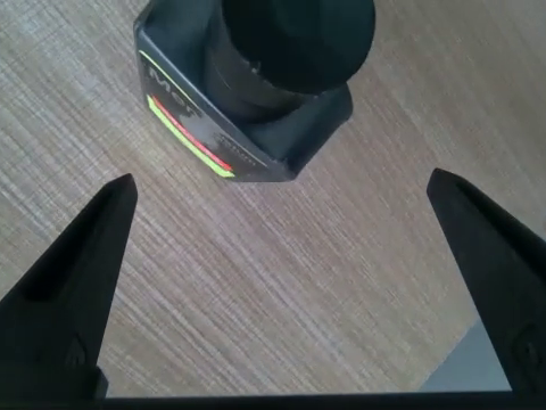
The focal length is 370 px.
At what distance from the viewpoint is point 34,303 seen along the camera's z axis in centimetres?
6.9

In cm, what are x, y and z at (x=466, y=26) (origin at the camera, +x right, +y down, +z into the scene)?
(12.5, -11.5, 24.5)

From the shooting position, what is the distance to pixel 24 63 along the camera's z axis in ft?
0.556

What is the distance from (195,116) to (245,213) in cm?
9.7

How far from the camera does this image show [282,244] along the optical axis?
213 millimetres

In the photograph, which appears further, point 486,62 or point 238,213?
point 486,62

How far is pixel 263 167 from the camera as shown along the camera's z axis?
0.114m

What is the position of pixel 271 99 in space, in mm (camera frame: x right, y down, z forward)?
(0, -21, 75)

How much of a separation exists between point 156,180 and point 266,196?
0.198 ft

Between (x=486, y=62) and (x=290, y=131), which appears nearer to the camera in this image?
(x=290, y=131)

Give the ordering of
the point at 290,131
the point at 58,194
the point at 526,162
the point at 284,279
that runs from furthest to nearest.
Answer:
the point at 526,162 → the point at 284,279 → the point at 58,194 → the point at 290,131

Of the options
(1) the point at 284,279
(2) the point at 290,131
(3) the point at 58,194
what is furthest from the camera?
(1) the point at 284,279

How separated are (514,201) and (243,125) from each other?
240 millimetres

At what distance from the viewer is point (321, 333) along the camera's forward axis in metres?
0.224

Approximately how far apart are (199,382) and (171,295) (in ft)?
0.171

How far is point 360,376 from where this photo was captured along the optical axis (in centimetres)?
23.4

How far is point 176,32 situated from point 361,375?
0.221 metres

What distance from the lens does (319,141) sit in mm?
105

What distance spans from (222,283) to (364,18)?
6.35 inches

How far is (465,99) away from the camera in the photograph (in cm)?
24.7

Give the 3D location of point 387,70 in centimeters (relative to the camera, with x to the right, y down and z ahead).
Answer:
(6.9, -8.2, 22.9)

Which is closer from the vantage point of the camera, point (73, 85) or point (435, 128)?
point (73, 85)

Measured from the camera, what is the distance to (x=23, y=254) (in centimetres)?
17.2
